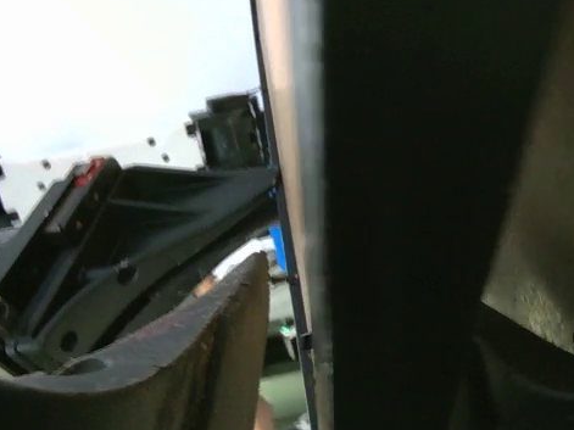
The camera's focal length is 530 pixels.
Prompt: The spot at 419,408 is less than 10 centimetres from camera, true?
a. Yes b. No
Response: a

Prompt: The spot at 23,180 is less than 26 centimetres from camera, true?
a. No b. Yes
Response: a

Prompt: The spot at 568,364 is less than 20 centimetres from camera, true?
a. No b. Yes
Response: b

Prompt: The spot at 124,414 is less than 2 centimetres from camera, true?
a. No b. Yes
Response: a

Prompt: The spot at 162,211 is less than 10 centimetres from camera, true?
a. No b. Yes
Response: a

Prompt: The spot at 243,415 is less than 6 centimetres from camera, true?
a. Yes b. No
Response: b

